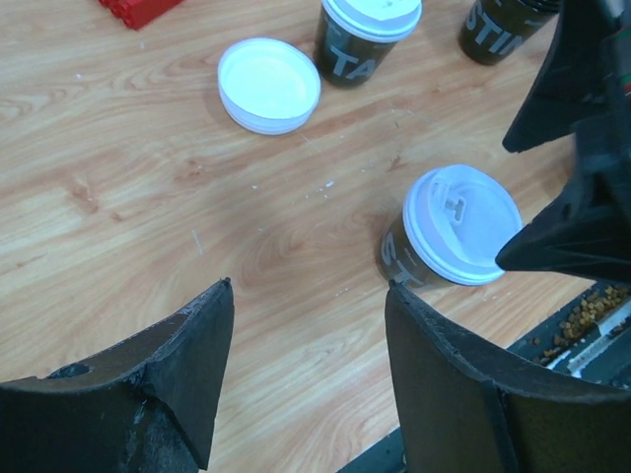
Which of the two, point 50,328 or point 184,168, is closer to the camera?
point 50,328

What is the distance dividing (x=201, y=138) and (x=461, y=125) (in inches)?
10.86

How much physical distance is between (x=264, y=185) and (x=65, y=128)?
6.85 inches

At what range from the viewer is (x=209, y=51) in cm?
41.6

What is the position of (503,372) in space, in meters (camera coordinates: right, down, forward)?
(0.033, 0.024, 0.075)

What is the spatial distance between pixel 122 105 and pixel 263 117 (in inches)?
4.98

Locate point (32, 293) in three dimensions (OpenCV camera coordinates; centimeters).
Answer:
(-21.0, 4.2, 31.2)

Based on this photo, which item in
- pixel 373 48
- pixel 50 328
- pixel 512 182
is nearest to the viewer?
pixel 50 328

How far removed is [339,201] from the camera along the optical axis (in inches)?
15.68

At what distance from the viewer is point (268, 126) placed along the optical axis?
1.253ft

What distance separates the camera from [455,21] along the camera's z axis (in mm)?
515

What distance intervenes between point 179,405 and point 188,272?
0.270 m

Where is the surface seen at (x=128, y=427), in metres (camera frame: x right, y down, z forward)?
(-0.027, 0.028, 0.061)

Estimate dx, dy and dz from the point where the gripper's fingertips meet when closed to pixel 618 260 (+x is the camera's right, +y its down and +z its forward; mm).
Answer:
(144, -8, 48)

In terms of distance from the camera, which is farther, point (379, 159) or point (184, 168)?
point (379, 159)

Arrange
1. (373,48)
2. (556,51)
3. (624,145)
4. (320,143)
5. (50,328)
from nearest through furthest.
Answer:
(624,145) < (556,51) < (50,328) < (373,48) < (320,143)

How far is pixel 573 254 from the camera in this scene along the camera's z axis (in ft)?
0.688

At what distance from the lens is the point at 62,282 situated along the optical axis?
319 mm

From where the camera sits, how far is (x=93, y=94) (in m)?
0.373

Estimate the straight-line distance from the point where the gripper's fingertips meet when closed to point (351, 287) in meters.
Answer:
0.229

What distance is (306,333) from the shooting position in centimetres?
35.2

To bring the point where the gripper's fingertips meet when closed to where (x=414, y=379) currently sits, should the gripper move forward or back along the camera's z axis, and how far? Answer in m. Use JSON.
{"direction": "back", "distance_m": 0.043}

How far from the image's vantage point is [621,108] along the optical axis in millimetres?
143

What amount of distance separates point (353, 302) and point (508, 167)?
0.781ft

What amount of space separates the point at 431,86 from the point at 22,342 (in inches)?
17.69

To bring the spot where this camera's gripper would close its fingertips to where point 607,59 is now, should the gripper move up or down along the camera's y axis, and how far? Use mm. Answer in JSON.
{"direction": "up", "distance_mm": 84}
